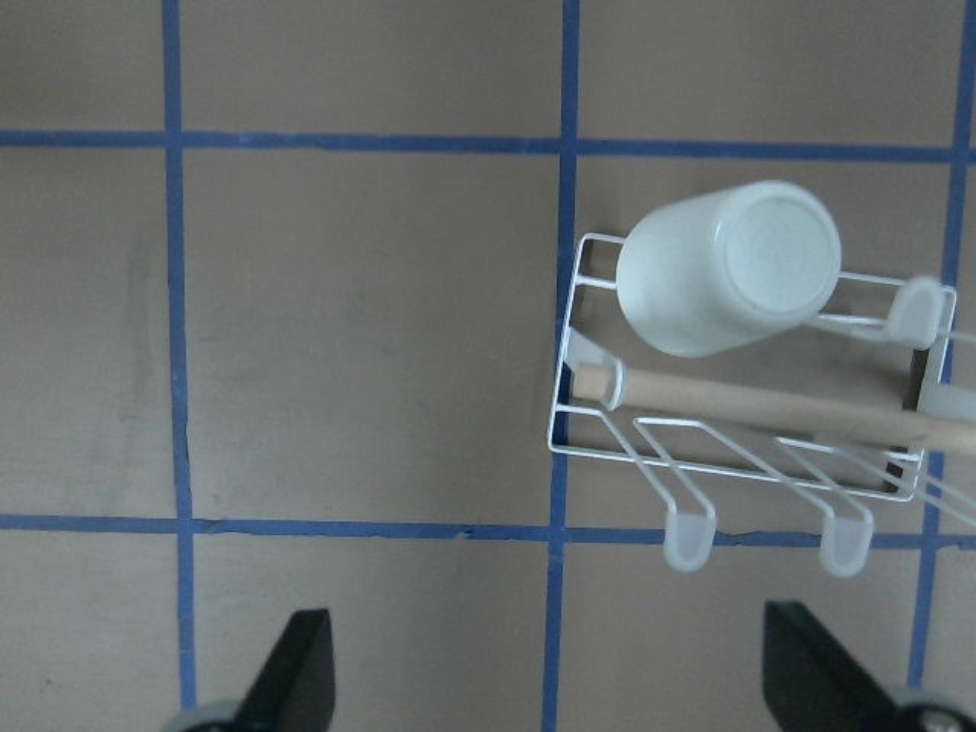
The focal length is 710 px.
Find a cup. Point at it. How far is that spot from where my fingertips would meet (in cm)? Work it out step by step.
Where the fingertips would meet: pixel (543, 621), depth ≈ 16.0 cm
Cup: pixel (723, 270), depth ≈ 26.9 cm
Forward = object depth - fingertip depth = 26.9 - 16.0 = 10.9 cm
Right of the fingertips ≈ 7.6 cm
Down from the fingertips ≈ -9.4 cm
Distance = √(forward² + right² + down²) = √(10.9² + 7.6² + (-9.4)²) = 16.3 cm
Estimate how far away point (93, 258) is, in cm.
43.3
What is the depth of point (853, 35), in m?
0.416
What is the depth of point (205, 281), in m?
0.434
